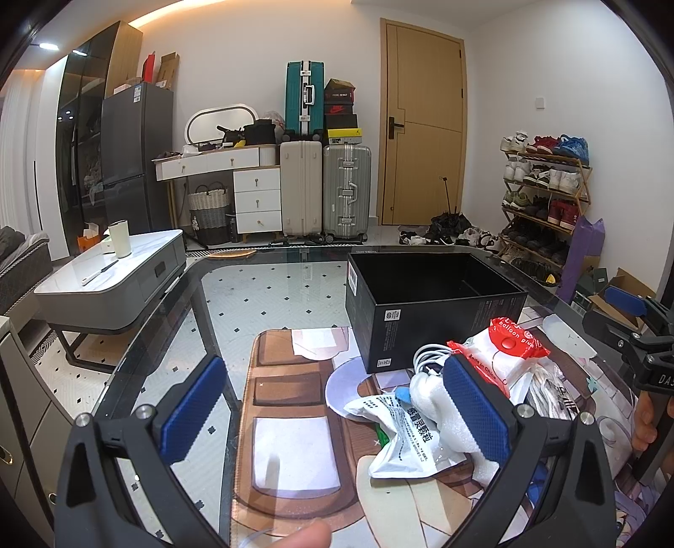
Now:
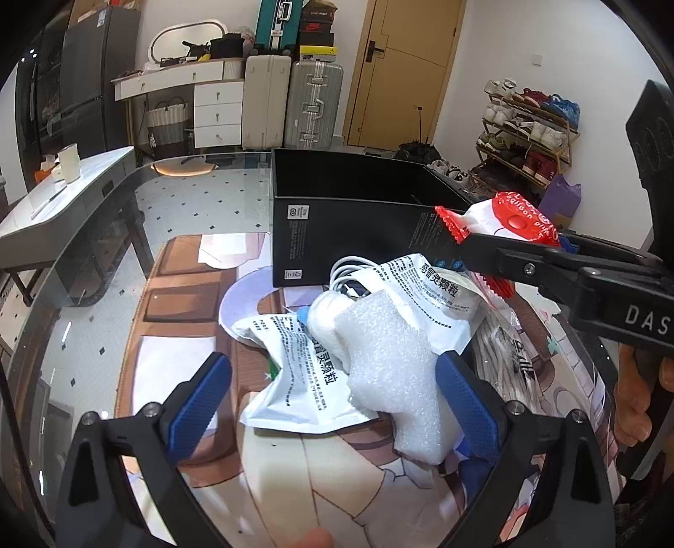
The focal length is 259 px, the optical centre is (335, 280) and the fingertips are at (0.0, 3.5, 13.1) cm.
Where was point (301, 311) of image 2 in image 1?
[399, 391]
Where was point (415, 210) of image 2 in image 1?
[476, 301]
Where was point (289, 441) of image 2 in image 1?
[399, 488]
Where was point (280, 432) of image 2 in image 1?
[396, 480]
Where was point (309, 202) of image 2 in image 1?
[401, 306]
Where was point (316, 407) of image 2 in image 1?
[419, 459]
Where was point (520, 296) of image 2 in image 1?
[561, 350]
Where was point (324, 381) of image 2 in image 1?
[422, 440]
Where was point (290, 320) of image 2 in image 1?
[390, 399]
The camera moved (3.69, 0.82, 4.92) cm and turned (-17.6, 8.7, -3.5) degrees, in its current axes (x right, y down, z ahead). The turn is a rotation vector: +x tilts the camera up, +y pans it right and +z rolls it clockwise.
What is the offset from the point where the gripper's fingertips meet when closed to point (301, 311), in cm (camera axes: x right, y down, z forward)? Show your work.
In image 1: (399, 391)
Lens distortion: too large to triangulate
Estimated depth ≈ 15.5 cm
Right of the camera = (x - centre x) · depth / focal length = (301 - 335) · 15.5 / 259 = -2.0 cm
Down from the camera = (y - centre y) · depth / focal length = (311 - 280) · 15.5 / 259 = 1.9 cm
Offset = (right, down, depth) - fingertips = (-2.0, 1.9, 15.5) - (0.0, 3.5, 13.1) = (-2.0, -1.6, 2.4) cm
Between the fingers? no
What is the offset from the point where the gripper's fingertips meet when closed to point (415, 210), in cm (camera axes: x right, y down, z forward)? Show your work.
In image 1: (476, 301)
Lens distortion: too large to triangulate
Estimated depth ≈ 17.3 cm
Right of the camera ≈ 5.7 cm
Down from the camera ≈ -4.9 cm
Offset = (right, down, depth) - fingertips = (5.7, -4.9, 17.3) - (0.0, 3.5, 13.1) = (5.7, -8.4, 4.2) cm
Between the fingers? no
